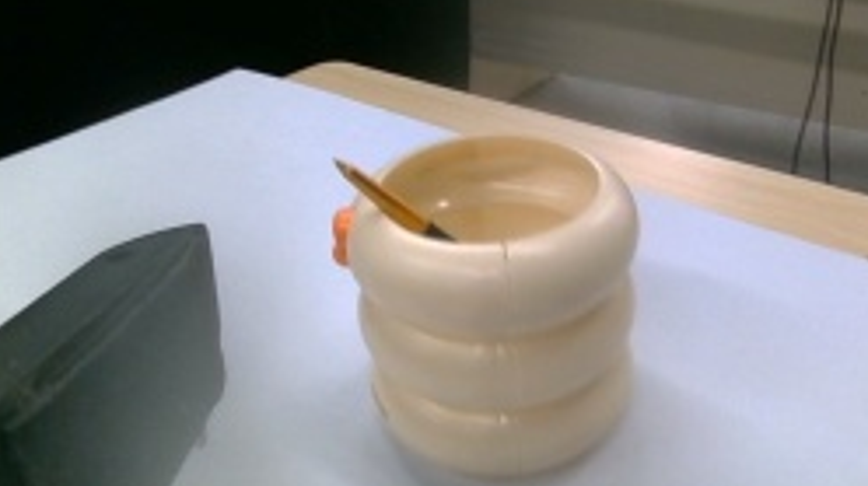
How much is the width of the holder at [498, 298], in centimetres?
That'd be about 9.5 centimetres.
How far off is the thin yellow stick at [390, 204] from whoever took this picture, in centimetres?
Close to 25.0 centimetres.
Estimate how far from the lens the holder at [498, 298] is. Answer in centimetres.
It's 22.8 centimetres away.
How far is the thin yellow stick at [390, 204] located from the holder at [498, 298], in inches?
roughly 2.0 inches
